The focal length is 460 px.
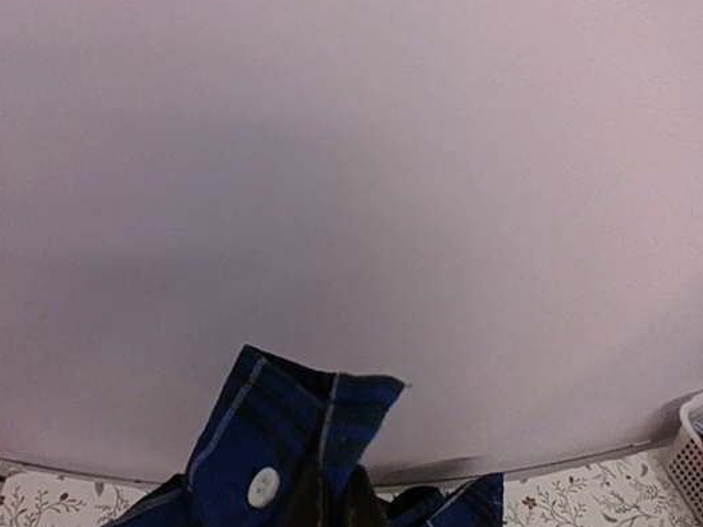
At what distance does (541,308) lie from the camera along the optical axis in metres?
0.360

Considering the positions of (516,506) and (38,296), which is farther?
(516,506)

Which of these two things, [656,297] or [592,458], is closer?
[656,297]

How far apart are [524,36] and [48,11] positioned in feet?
0.882

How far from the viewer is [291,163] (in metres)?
0.258

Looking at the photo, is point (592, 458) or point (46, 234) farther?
point (592, 458)

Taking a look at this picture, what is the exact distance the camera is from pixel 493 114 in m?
0.259

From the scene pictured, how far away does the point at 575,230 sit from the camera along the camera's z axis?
1.047ft

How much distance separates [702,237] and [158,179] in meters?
0.465

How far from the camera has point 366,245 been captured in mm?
299

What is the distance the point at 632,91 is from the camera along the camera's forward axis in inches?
10.25

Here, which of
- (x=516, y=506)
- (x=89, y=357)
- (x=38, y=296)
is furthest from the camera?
(x=516, y=506)

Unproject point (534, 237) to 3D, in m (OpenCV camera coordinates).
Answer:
(0.135, -0.019, 0.316)

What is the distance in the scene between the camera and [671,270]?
367 millimetres

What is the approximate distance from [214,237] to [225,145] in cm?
6.2

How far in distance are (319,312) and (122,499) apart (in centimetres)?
30.8

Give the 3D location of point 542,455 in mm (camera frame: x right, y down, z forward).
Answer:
(248, 248, 520)

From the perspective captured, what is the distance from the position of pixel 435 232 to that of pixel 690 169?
0.770 feet

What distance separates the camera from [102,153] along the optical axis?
234 mm

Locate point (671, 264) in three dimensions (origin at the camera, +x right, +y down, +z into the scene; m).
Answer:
(0.305, 0.003, 0.362)

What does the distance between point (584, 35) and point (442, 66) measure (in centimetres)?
9.9

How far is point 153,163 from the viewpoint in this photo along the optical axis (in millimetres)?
244

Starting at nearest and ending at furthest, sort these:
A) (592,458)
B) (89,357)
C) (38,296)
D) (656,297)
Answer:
(38,296) < (89,357) < (656,297) < (592,458)
